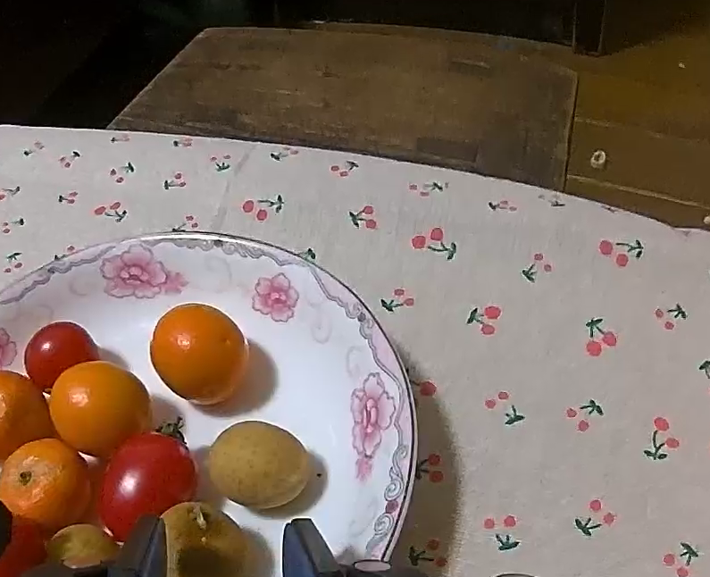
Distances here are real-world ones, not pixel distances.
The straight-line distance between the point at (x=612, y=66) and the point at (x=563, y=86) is 61.0 cm.
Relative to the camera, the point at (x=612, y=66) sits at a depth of 91.3 cm.
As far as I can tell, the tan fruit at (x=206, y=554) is 17.3 cm from the camera.
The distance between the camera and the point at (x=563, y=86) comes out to 40.0 cm.
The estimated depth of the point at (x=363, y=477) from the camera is 19.5 cm.
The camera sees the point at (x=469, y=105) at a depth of 38.5 cm.
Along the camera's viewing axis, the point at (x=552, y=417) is 22.9 cm out.
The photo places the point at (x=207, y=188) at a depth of 32.0 cm.
